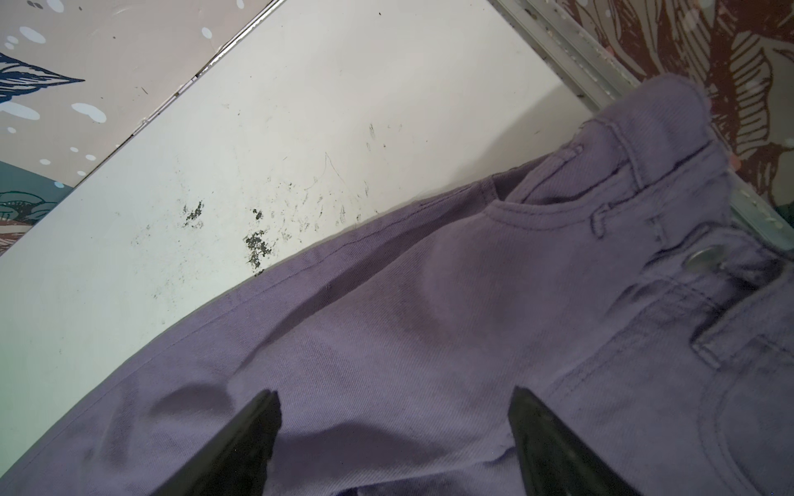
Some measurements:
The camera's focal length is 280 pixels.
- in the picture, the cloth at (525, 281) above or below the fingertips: Above.
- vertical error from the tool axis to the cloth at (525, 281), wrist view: 5mm up.
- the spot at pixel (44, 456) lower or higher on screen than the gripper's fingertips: Lower.
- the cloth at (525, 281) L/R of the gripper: Right.
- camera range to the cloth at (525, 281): 150mm.
